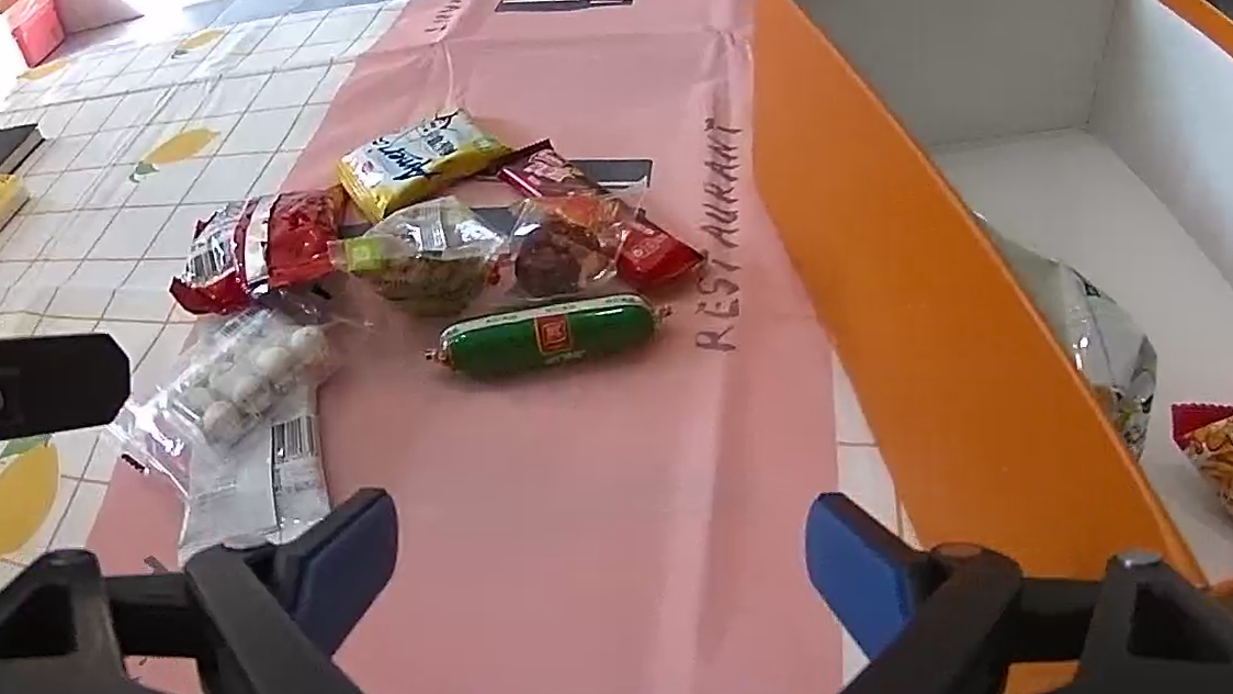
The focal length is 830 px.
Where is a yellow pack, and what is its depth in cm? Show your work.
Position in the image: (415, 158)
Edge pixels: (348, 192), (484, 132)
Size in the image = sqrt((484 - 348)^2 + (192 - 132)^2) = 149 px
True size ≈ 7.8 cm
Distance = focal length * true size / size in the image = 830 * 7.8 / 149 = 43.4 cm
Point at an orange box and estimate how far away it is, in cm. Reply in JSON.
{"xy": [848, 230], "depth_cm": 27.6}
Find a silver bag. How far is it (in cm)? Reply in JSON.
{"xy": [1106, 356], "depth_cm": 20.8}
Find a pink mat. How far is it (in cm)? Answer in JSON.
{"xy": [585, 449], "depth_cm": 29.5}
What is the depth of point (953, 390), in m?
0.215
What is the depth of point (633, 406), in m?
0.308
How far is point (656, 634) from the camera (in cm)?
24.3
